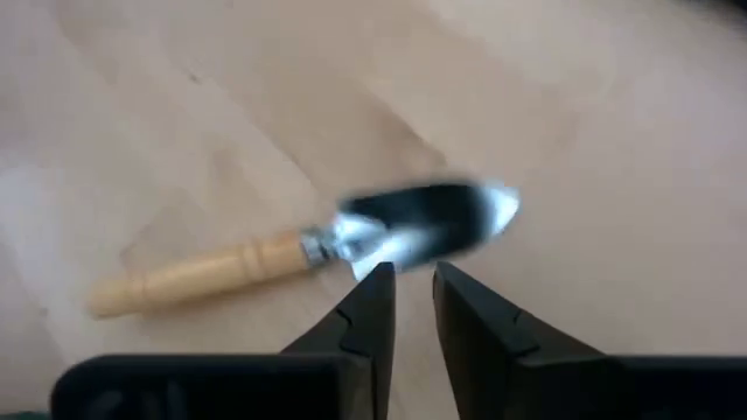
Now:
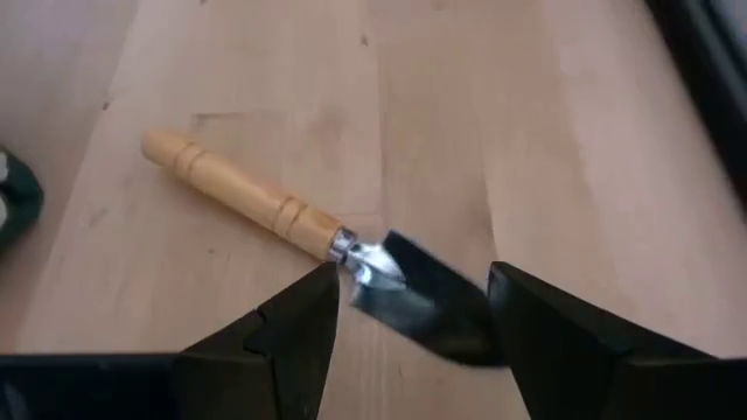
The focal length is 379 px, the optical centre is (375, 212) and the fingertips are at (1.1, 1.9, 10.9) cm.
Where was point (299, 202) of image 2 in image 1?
[251, 243]
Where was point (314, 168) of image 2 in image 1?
[241, 206]
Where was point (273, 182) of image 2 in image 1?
[219, 246]
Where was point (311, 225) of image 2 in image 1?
[277, 251]
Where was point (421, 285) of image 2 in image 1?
[396, 219]
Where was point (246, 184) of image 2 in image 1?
[199, 267]
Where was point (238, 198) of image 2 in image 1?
[203, 283]
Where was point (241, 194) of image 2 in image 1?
[201, 278]
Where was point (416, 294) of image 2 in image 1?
[398, 230]
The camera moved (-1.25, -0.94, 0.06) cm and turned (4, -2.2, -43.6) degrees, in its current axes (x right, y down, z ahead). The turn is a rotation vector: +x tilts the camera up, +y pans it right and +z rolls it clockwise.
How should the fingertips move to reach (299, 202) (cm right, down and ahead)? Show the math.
In image 1: (251, 243)
Lens distortion: small
Corrected for the turn = (251, 243) rotated by (-4, 2.2, 43.6) degrees = (269, 179)
Shift in x = 269 − 299 = -30 px
Pixels from centre = 269 − 375 = -106 px
Depth = (focal length × move right − pixels from centre × move ahead) / shift = (379 × (-1.25) − (-106) × 0.06) / (-30) = (-473.75 − (-6.36)) / (-30) = -467.39 / (-30) = 15.6 cm
Right of the camera = (x − centre x) × depth / focal length = (299 − 375) × 15.6 / 379 = -3.1 cm
Down from the camera = (y − centre y) × depth / focal length = (202 − 212) × 15.6 / 379 = -0.4 cm
Offset = (right, down, depth) − fingertips = (-3.1, -0.4, 15.6) − (1.1, 1.9, 10.9) = (-4.2, -2.3, 4.7) cm
If I closed now, would that point be between the fingertips? no
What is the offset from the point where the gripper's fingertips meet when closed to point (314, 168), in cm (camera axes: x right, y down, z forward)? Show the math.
In image 1: (241, 206)
Lens distortion: small
Corrected for the turn = (241, 206) rotated by (-4, 2.2, 43.6) degrees = (287, 146)
Shift in x = 287 − 314 = -27 px
Pixels from centre = 287 − 375 = -88 px
Depth = (focal length × move right − pixels from centre × move ahead) / shift = (379 × (-1.25) − (-88) × 0.06) / (-27) = (-473.75 − (-5.28)) / (-27) = -468.47 / (-27) = 17.4 cm
Right of the camera = (x − centre x) × depth / focal length = (314 − 375) × 17.4 / 379 = -2.8 cm
Down from the camera = (y − centre y) × depth / focal length = (168 − 212) × 17.4 / 379 = -2.0 cm
Offset = (right, down, depth) − fingertips = (-2.8, -2.0, 17.4) − (1.1, 1.9, 10.9) = (-3.9, -3.9, 6.5) cm
If I closed now, would that point be between the fingertips? no
